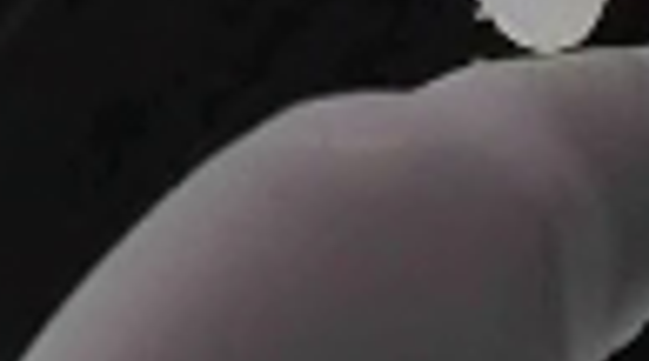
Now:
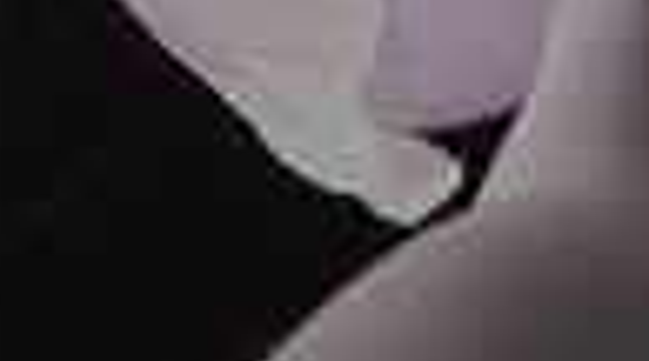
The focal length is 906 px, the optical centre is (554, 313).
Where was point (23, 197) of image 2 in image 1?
[247, 88]
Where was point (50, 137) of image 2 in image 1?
[267, 26]
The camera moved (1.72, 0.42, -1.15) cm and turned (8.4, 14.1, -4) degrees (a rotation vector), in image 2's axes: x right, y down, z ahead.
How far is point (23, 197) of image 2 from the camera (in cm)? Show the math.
Match in image 1: (247, 88)
Lens distortion: too large to triangulate
Depth ≈ 81.7 cm
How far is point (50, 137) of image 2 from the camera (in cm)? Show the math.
Match in image 1: (267, 26)
Lens distortion: too large to triangulate
Depth ≈ 83.7 cm
